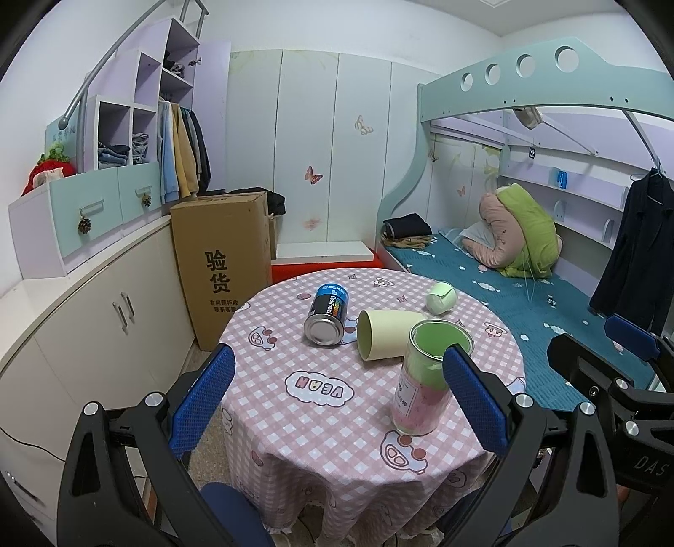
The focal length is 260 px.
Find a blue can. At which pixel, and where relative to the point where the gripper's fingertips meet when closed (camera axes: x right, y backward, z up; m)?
(329, 314), offset (-0.012, -0.272, -0.027)

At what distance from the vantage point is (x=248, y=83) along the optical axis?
4.478 feet

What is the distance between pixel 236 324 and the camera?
1.540ft

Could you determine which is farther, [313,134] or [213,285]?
[313,134]

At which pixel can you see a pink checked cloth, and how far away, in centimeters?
(329,425), 28.3 centimeters

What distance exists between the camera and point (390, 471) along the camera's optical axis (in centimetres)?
22.0

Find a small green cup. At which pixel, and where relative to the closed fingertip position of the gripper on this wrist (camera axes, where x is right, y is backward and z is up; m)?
(441,298), offset (0.208, -0.358, -0.013)

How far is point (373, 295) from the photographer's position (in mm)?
590

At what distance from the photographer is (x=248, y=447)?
0.27 meters

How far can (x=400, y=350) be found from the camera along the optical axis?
1.221ft

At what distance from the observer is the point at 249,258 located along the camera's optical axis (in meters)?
1.16

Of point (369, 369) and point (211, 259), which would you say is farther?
point (211, 259)

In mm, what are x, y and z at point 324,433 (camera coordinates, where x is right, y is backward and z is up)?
(-15, -272, -192)

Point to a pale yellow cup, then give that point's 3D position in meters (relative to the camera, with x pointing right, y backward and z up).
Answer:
(390, 335), at (0.076, -0.362, -0.088)

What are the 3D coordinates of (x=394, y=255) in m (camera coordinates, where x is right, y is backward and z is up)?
(0.370, -1.668, 0.121)

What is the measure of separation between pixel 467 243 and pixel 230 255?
60.69 inches

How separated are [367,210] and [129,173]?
1589mm

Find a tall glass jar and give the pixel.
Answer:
(426, 379)

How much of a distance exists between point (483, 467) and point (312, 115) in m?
1.93

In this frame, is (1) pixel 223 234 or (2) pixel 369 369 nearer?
(2) pixel 369 369

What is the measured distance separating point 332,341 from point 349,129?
1668 mm

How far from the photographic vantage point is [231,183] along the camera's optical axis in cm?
165.3
